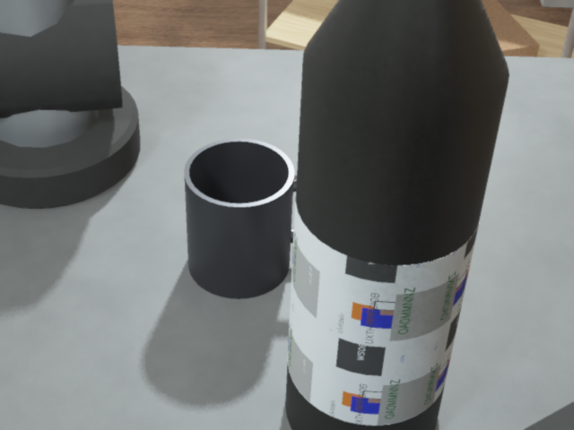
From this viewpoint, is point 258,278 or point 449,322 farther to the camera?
point 258,278

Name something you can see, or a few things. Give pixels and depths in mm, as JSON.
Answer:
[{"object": "mug", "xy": [239, 232], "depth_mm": 606}]

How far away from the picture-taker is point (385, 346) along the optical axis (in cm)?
48.3

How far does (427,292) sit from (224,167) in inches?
8.93

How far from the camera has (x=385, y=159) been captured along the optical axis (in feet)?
1.35

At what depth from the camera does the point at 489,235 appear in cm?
69.9

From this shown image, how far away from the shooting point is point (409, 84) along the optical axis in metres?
0.39

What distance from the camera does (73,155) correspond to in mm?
694

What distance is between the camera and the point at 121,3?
246.2 centimetres

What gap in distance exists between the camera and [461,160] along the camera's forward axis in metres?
0.42

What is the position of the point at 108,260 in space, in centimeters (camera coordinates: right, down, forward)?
(-11.8, 3.0, 66.7)

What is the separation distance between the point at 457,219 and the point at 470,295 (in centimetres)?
22.3

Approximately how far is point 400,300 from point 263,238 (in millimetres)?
168

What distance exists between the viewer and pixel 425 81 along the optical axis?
393mm

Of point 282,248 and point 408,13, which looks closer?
point 408,13

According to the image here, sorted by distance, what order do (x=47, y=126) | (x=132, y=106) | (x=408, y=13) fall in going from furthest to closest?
(x=132, y=106) > (x=47, y=126) > (x=408, y=13)

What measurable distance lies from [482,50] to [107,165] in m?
0.36

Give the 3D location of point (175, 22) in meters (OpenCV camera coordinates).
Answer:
(-0.266, -0.458, 2.399)
